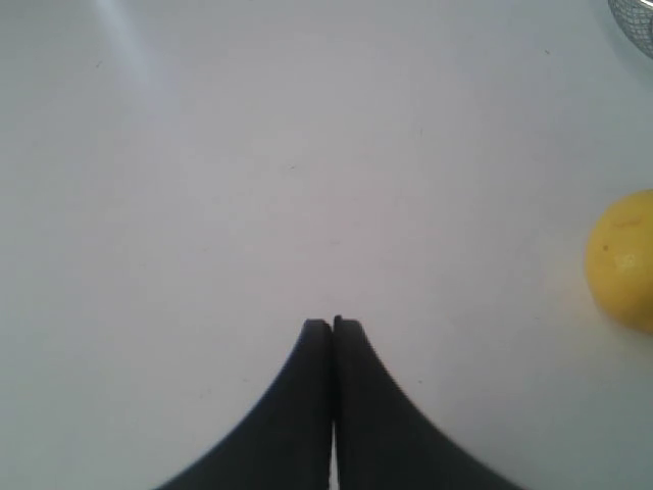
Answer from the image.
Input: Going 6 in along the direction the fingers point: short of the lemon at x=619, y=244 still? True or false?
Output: false
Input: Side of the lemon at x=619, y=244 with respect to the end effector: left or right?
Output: right
